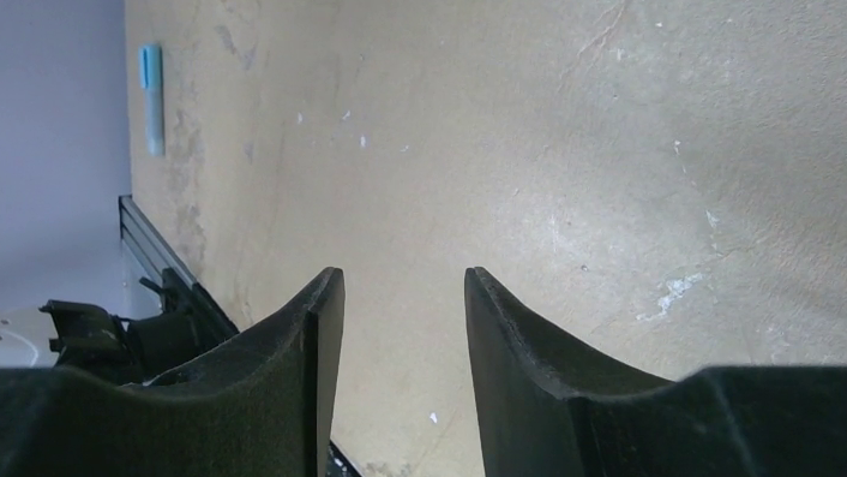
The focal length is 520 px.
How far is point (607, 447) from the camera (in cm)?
5.1
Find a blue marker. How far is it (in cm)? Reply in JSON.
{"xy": [150, 54], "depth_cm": 53.2}
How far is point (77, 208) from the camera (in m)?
0.693
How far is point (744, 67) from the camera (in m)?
0.160
